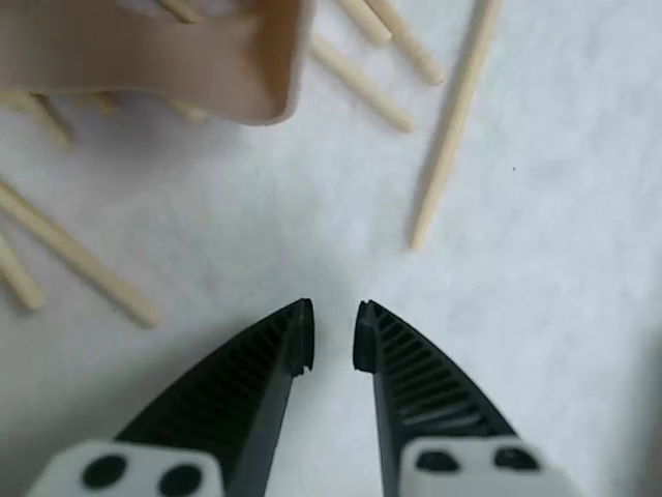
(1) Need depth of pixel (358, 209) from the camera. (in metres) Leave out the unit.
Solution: 0.140
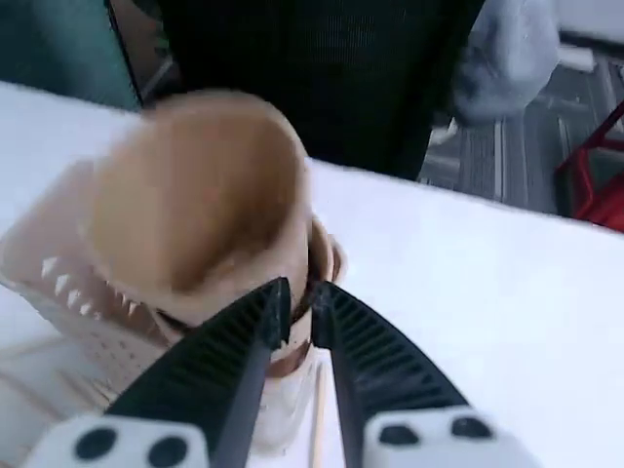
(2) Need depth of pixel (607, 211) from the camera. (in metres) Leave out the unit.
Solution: 1.271
